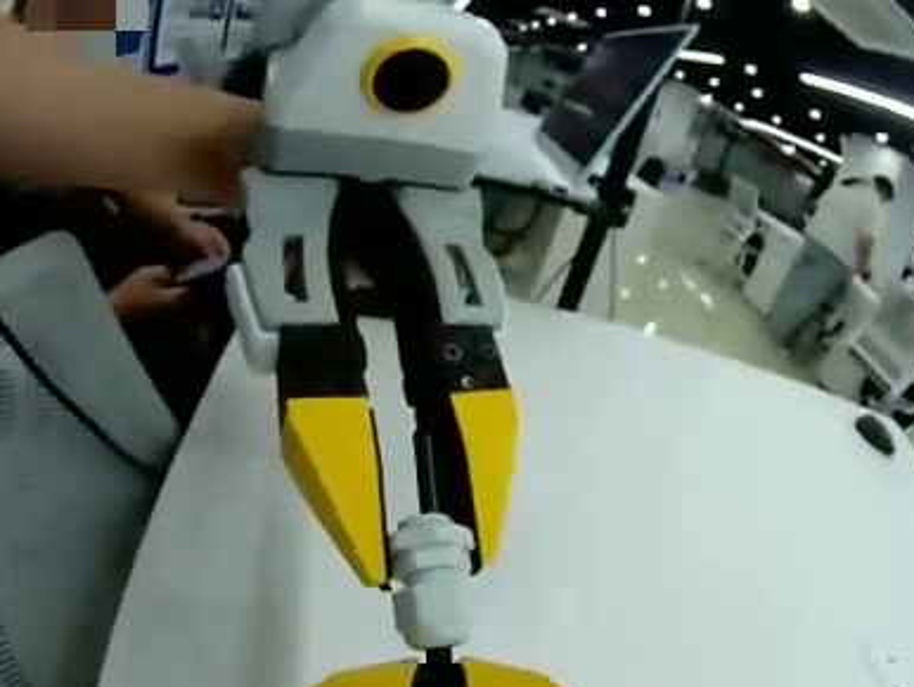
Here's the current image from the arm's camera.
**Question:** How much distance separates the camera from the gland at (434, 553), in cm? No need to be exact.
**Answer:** Approximately 11 centimeters

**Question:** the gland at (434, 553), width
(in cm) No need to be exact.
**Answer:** Approximately 2 centimeters

